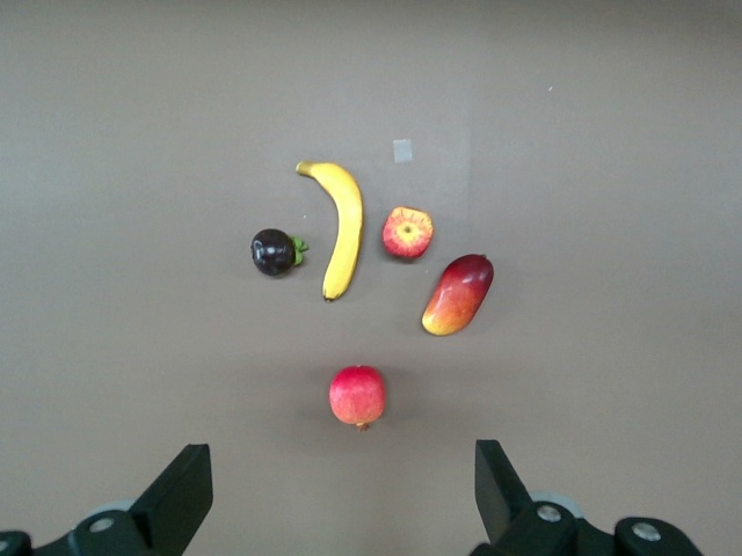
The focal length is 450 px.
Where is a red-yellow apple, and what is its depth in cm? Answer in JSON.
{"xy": [407, 234], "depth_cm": 56.1}
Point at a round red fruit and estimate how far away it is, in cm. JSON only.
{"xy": [357, 395], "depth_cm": 57.6}
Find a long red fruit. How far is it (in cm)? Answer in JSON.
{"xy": [457, 295], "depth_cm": 57.2}
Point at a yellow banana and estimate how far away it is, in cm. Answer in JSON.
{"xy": [343, 226], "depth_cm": 59.4}
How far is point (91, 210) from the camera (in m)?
0.631
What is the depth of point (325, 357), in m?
0.639
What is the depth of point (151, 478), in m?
0.660
